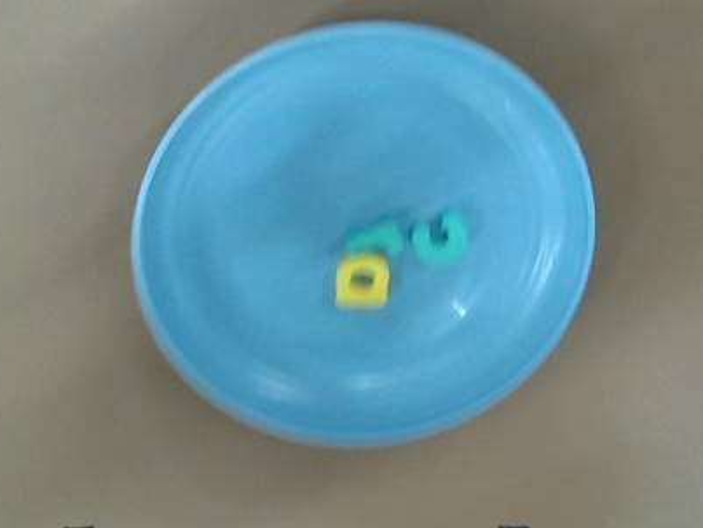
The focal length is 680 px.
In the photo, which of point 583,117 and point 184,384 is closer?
point 583,117

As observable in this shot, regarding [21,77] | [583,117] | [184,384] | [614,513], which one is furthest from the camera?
[614,513]

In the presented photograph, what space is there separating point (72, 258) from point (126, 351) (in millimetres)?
53

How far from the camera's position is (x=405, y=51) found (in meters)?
0.263

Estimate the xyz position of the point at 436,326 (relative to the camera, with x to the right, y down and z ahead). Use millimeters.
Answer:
(42, 31, 333)

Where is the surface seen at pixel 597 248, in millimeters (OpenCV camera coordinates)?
(118, -7, 327)

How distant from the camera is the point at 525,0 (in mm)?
274

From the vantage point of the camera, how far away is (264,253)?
306 millimetres

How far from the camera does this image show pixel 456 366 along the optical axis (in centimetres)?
33.7

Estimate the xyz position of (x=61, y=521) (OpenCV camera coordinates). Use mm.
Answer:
(-162, 145, 370)

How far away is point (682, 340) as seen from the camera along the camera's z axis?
0.356m

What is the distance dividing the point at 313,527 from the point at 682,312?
236mm

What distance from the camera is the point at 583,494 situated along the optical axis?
1.308 ft

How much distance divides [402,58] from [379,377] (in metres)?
0.155

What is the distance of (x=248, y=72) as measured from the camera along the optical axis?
25.7 cm

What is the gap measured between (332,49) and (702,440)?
0.308 m

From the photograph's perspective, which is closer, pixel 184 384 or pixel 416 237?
pixel 416 237

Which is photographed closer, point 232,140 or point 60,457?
point 232,140

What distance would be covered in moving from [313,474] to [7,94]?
0.242 m

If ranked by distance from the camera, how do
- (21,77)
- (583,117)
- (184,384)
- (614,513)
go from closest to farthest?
(21,77), (583,117), (184,384), (614,513)

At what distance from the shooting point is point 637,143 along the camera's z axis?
306 mm

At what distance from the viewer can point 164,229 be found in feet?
0.940

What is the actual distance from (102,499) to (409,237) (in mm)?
224
